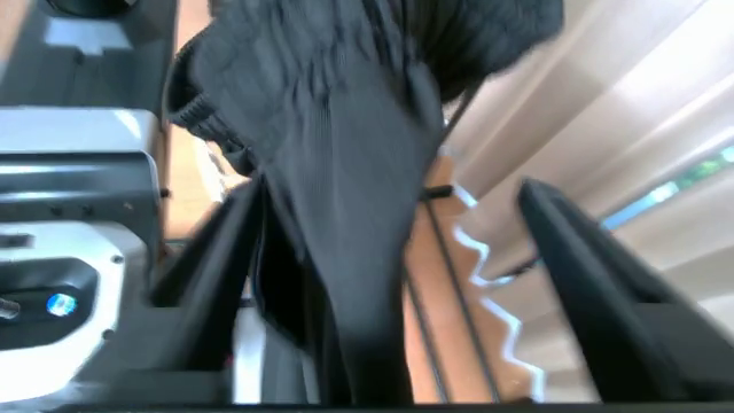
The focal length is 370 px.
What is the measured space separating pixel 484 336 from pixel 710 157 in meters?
0.82

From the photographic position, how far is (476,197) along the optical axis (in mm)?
1392

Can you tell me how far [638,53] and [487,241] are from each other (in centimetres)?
73.6

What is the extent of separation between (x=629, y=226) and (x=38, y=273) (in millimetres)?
936

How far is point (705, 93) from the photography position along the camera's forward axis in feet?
2.06

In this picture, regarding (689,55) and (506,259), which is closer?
(689,55)

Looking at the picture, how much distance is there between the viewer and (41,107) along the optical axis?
1.169 feet

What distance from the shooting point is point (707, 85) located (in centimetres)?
62.3

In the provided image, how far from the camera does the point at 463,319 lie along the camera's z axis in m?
1.24

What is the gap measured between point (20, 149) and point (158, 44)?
0.18 m

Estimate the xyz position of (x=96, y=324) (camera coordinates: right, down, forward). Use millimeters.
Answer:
(-214, 92, 294)

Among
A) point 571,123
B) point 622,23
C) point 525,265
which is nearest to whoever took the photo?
point 622,23

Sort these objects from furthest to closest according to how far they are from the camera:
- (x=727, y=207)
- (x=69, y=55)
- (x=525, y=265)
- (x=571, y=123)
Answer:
(x=525, y=265), (x=571, y=123), (x=727, y=207), (x=69, y=55)

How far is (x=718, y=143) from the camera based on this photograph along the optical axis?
58.8cm

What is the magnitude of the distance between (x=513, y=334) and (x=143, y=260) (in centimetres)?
120.1

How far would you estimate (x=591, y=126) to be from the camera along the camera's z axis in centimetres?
83.5

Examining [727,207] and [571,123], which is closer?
[727,207]

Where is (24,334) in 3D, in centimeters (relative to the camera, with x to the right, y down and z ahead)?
(-27.2, 10.0, 29.3)

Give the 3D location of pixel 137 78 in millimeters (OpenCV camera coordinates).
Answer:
(-244, -142, 393)

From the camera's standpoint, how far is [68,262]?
31.3 cm

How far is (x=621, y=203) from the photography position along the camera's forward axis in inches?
29.98

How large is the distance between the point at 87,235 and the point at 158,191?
73mm

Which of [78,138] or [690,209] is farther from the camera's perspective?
[690,209]
